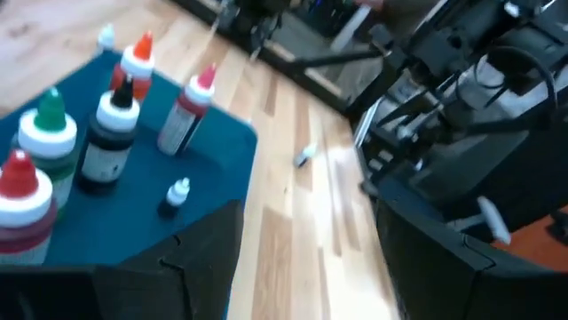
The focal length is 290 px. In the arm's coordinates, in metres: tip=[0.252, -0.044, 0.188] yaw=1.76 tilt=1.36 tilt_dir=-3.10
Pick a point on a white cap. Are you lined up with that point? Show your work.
White cap: at (117, 119)
Spot straight below the gripper: below the image
Gap right in the image ≈ -0.101 m
Gap up in the image ≈ 0.111 m
Image right, in the arm's axes = (cos(yaw), sin(yaw)) = (cos(1.76), sin(1.76)) = (-0.188, 0.982)
Image up, in the arm's axes = (-sin(yaw), cos(yaw)) = (-0.982, -0.188)
Move = gap right × image right + gap up × image up = -0.101 × (-0.188, 0.982) + 0.111 × (-0.982, -0.188) = (-0.090, -0.120) m
Goal = tip + move = (0.252, -0.044) + (-0.090, -0.120) = (0.162, -0.164) m
Distance to move = √((-0.090)² + (-0.120)²) = 0.150 m
Lined up (within 0.02 m)? 0.150 ≥ 0.02, so no
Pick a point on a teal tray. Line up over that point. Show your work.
Teal tray: at (111, 226)
Spot straight below the gripper: below the image
Gap right in the image ≈ -0.070 m
Gap up in the image ≈ 0.096 m
Image right, in the arm's axes = (cos(yaw), sin(yaw)) = (cos(1.76), sin(1.76)) = (-0.188, 0.982)
Image up, in the arm's axes = (-sin(yaw), cos(yaw)) = (-0.982, -0.188)
Move = gap right × image right + gap up × image up = -0.070 × (-0.188, 0.982) + 0.096 × (-0.982, -0.188) = (-0.081, -0.087) m
Goal = tip + move = (0.252, -0.044) + (-0.081, -0.087) = (0.171, -0.131) m
Distance to move = √((-0.081)² + (-0.087)²) = 0.119 m
Lined up already (within 0.02 m)? 0.119 ≥ 0.02, so no
